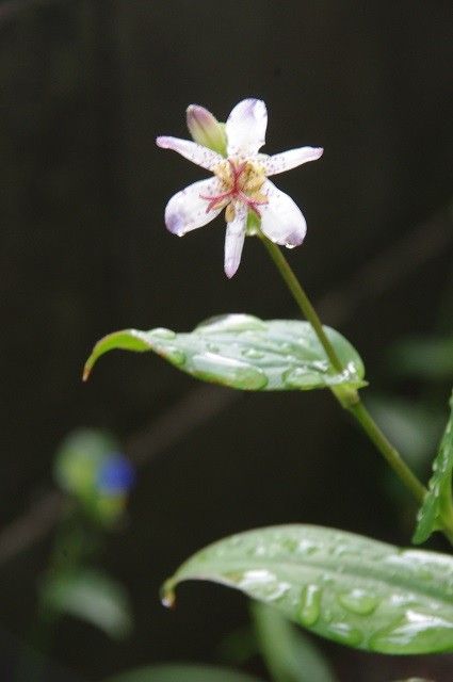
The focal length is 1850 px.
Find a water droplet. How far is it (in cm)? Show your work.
Location: (228, 372)
Edge pixels: (192, 362), (267, 383)
Apparent span = √((267 - 192)² + (383 - 362)²) = 78 px
Physical span ≈ 1.3 cm
Distance = focal length · physical span / apparent span = 1850 · 1.3 / 78 = 30.8 cm
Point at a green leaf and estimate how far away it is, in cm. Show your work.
Location: (244, 353)
Edge pixels: (99, 342), (361, 363)
Apparent span = √((361 - 99)² + (363 - 342)²) = 263 px
Physical span ≈ 4.5 cm
Distance = focal length · physical span / apparent span = 1850 · 4.5 / 263 = 31.7 cm
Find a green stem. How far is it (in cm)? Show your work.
Location: (337, 364)
Edge pixels: (262, 234), (450, 537)
Apparent span = √((450 - 262)² + (537 - 234)²) = 357 px
Physical span ≈ 5.9 cm
Distance = focal length · physical span / apparent span = 1850 · 5.9 / 357 = 30.6 cm
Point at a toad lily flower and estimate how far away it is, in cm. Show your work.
Location: (237, 180)
Edge pixels: (200, 108), (275, 242)
Apparent span = √((275 - 200)² + (242 - 108)²) = 154 px
Physical span ≈ 2.5 cm
Distance = focal length · physical span / apparent span = 1850 · 2.5 / 154 = 30.0 cm
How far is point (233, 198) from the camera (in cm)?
30.4
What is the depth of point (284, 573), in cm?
32.9
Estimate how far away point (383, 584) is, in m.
0.328
